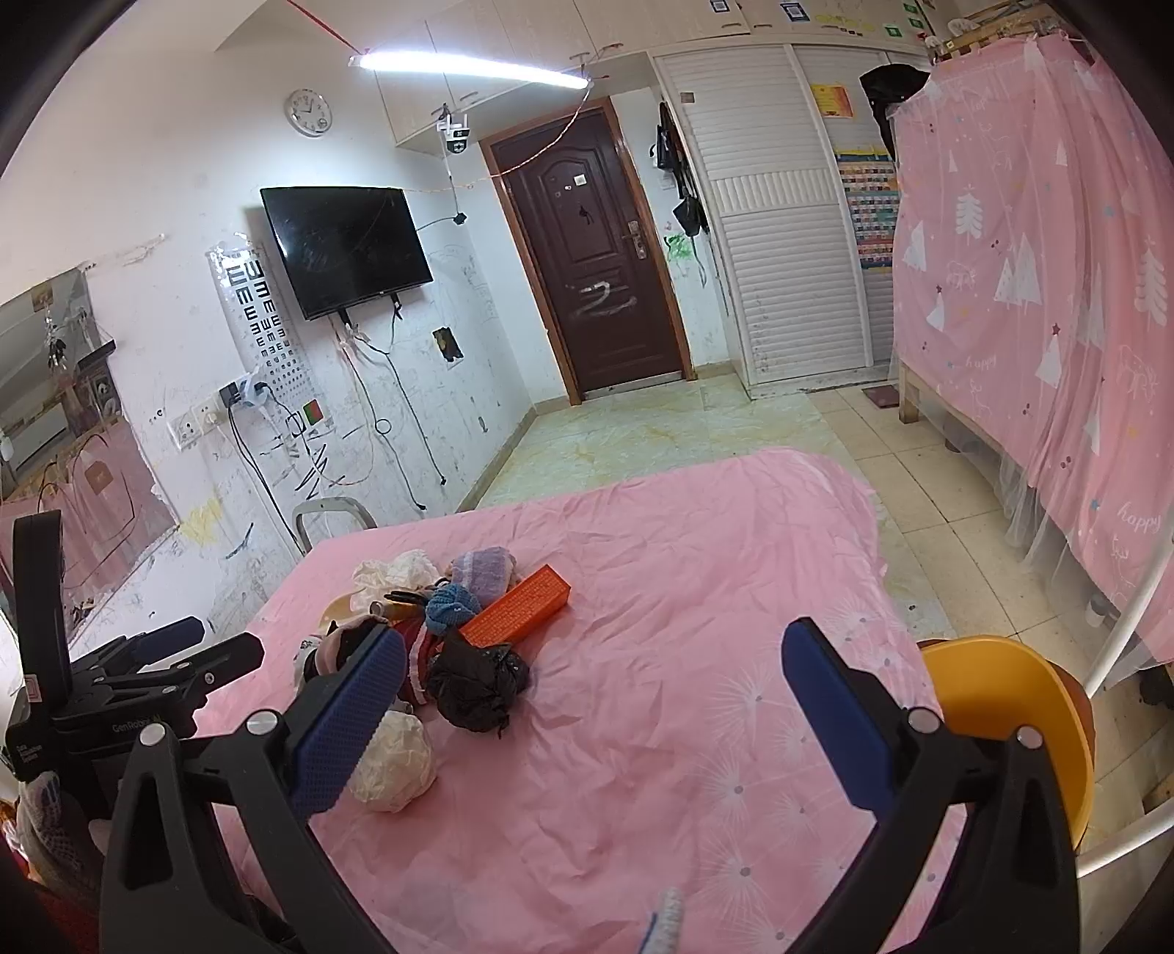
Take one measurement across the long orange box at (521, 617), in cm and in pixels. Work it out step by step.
True size ≈ 3.0 cm
Opposite edges: (504, 595), (533, 632)
Size in the image = √((533 - 504)² + (632 - 595)²) = 47 px
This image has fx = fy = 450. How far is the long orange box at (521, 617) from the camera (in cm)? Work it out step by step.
Depth = focal length × true size / size in the image = 450 × 3.0 / 47 = 28.7 cm
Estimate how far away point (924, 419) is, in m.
1.636
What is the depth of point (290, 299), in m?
1.194
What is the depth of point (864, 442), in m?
1.687
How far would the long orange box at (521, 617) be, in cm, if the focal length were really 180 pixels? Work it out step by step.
Depth = focal length × true size / size in the image = 180 × 3.0 / 47 = 11.5 cm
